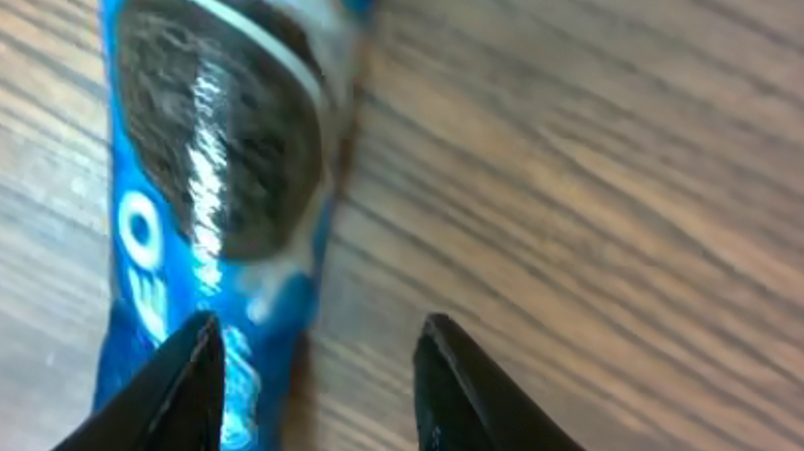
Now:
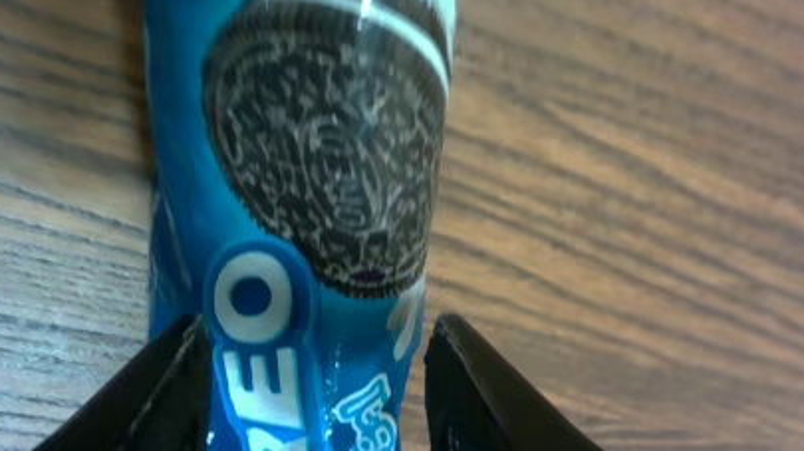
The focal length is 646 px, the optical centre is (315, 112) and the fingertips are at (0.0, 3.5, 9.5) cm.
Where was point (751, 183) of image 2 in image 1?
out of view
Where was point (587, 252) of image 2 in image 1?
[572, 290]
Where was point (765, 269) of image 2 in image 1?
out of view
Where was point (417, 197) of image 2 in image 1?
[262, 182]
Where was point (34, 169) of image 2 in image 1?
[46, 86]
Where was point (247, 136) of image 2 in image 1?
[129, 93]
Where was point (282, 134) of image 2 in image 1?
[147, 98]
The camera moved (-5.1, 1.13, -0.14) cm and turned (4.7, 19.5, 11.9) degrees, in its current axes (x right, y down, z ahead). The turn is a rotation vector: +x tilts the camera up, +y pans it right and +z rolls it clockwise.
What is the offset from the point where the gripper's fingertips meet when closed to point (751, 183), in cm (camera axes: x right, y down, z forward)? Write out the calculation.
Same point in image 1: out of view, so can't triangulate
Depth ≈ 16.8 cm
Right of the camera ≈ 11.5 cm
Down from the camera ≈ 1.9 cm
From the fingertips = (right, down, depth) − fingertips = (11.5, 1.9, 16.8) − (0.0, 3.5, 9.5) = (11.5, -1.6, 7.3) cm
Between the fingers? no
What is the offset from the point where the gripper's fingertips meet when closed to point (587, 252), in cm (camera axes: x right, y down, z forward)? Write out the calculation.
Same point in image 1: (572, 290)
Lens distortion: small
With the camera's turn undone = (572, 290) rotated by (-4.7, -19.5, -11.9) degrees = (378, 300)
Shift in x = 378 − 587 = -209 px
Pixels from centre = 378 − 315 = 63 px
Depth = (focal length × move right − pixels from centre × move ahead) / shift = (646 × (-5.1) − 63 × (-0.14)) / (-209) = (-3294.6 − (-8.82)) / (-209) = -3285.78 / (-209) = 15.7 cm
Right of the camera = (x − centre x) × depth / focal length = (587 − 315) × 15.7 / 646 = 6.6 cm
Down from the camera = (y − centre y) × depth / focal length = (252 − 112) × 15.7 / 646 = 3.4 cm
From the fingertips = (right, down, depth) − fingertips = (6.6, 3.4, 15.7) − (0.0, 3.5, 9.5) = (6.6, -0.1, 6.2) cm
Between the fingers? no
